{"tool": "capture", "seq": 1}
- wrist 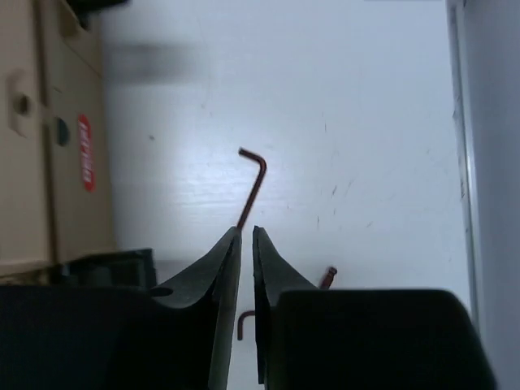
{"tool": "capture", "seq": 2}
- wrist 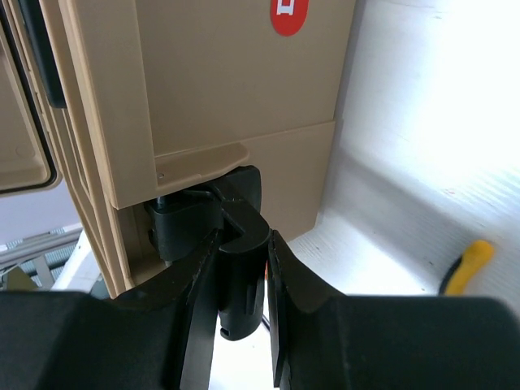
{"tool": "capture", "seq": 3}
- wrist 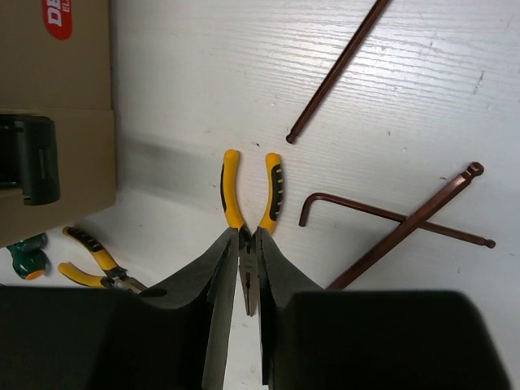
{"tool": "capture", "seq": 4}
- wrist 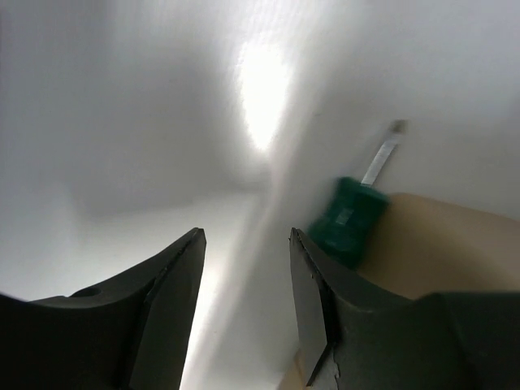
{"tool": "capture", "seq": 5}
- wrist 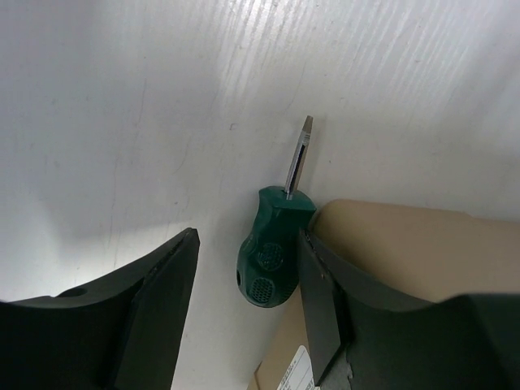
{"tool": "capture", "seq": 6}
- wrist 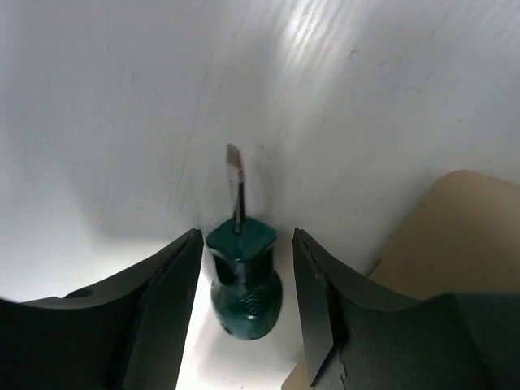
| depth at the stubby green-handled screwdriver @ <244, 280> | 130 mm |
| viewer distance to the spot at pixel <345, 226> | 151 mm |
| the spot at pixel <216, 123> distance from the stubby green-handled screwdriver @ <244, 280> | 63 mm |
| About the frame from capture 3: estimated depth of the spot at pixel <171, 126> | 314 mm |
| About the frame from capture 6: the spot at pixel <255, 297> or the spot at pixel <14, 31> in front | the spot at pixel <14, 31> |
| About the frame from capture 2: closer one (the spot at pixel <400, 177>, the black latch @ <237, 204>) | the black latch @ <237, 204> |
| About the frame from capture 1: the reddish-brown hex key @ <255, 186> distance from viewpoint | 388 mm |
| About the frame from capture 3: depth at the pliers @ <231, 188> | 294 mm |
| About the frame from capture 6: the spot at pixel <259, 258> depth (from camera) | 130 mm |
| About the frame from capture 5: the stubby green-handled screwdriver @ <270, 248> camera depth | 149 mm |
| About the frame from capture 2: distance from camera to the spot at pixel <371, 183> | 231 mm |
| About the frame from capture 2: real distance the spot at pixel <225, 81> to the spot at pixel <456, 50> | 120 mm |
